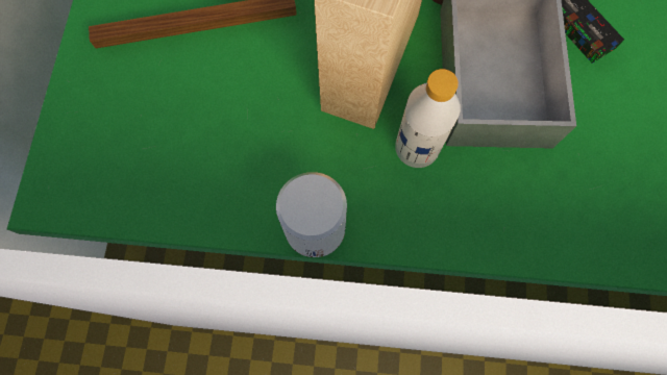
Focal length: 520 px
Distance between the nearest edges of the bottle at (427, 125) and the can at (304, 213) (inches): 4.1 in
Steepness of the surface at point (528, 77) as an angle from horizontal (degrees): 0 deg
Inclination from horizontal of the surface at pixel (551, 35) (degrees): 90 deg
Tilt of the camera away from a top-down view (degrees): 17 deg
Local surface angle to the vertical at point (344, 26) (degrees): 0 deg
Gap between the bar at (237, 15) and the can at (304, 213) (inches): 10.7 in
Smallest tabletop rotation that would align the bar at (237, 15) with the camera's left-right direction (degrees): 11 deg
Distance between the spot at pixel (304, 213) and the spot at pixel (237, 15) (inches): 13.2 in
